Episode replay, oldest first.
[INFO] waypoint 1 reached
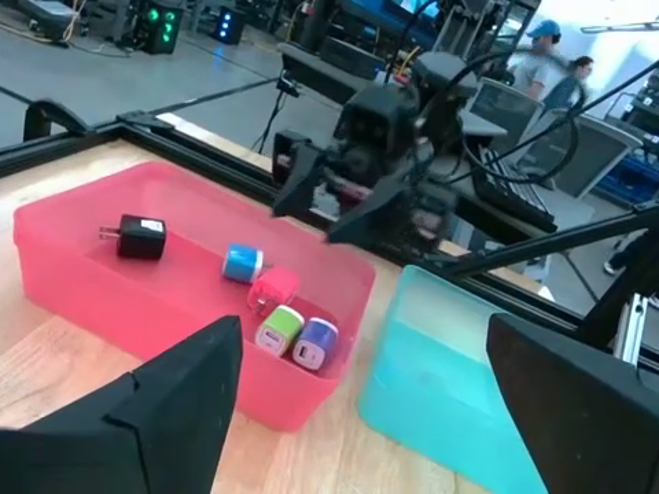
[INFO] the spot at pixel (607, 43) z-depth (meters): 4.74
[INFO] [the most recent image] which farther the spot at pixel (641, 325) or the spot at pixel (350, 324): spot at pixel (641, 325)
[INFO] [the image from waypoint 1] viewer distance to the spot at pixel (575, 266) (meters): 3.47
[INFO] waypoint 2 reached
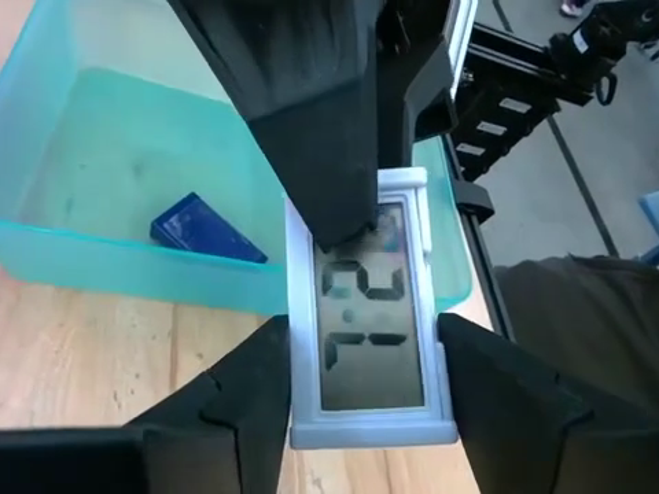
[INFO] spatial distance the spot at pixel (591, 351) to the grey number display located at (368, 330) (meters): 0.58
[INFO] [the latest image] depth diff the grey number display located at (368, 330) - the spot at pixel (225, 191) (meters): -0.20
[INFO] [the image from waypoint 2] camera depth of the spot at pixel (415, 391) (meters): 0.10
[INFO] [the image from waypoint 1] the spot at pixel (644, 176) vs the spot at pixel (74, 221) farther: spot at pixel (644, 176)
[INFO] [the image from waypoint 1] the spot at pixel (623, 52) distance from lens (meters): 4.74
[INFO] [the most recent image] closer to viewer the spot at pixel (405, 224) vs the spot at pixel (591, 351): spot at pixel (405, 224)
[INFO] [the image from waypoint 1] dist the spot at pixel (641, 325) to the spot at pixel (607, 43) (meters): 5.38
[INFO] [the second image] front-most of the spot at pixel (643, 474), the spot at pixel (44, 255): spot at pixel (643, 474)
